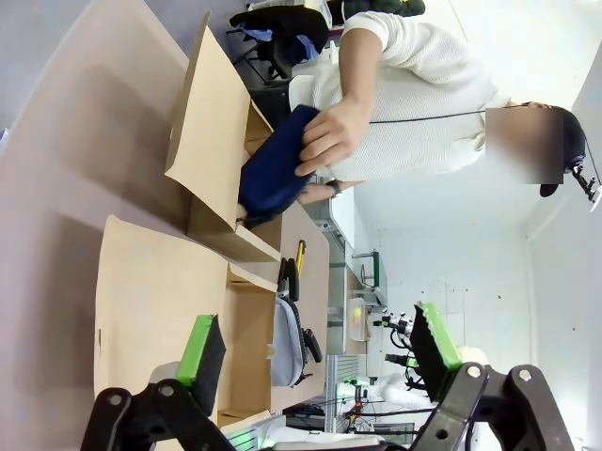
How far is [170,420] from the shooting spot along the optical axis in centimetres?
7.9

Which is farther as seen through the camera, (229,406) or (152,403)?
(229,406)

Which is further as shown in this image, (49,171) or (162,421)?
(49,171)

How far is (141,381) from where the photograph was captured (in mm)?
315

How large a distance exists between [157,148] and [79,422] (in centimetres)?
43.7

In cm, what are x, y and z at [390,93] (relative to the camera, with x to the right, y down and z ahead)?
(23.8, -34.1, 76.5)

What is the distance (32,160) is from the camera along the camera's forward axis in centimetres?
29.2

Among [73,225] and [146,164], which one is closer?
[73,225]

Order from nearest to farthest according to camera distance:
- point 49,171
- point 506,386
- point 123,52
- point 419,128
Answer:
1. point 506,386
2. point 49,171
3. point 123,52
4. point 419,128

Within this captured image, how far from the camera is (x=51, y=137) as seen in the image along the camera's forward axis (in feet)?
1.044

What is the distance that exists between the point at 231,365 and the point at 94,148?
44.1cm

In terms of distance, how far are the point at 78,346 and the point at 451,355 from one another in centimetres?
38.8

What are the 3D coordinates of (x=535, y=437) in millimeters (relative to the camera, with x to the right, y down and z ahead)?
(63, 53, 61)

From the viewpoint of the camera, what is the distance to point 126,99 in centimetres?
45.8

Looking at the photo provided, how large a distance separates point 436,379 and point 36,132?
1.386 ft

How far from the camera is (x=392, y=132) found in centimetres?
81.2

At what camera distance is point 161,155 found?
0.549 metres

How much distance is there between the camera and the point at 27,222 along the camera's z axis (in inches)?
11.12

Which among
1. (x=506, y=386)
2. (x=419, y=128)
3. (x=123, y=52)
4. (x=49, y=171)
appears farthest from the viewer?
(x=419, y=128)

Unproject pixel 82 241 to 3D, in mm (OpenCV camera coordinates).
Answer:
(-257, 10, 362)

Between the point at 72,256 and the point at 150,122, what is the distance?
0.913ft

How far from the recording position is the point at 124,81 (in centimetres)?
45.2

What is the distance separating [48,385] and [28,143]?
263 millimetres
